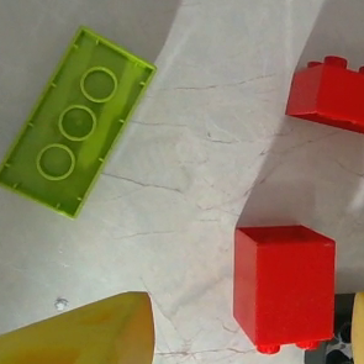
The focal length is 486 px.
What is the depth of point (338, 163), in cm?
21.9
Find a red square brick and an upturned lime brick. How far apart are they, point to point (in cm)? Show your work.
Red square brick: at (284, 287), depth ≈ 17.8 cm
Upturned lime brick: at (73, 118), depth ≈ 17.5 cm
Difference in the image plane ≈ 9.8 cm
Depth difference = 17.8 - 17.5 = 0.3 cm
Total distance = √(difference in the image plane² + depth difference²) = √(9.8² + 0.3²) = 9.8 cm
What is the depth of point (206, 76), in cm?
20.1
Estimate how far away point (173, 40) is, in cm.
19.7
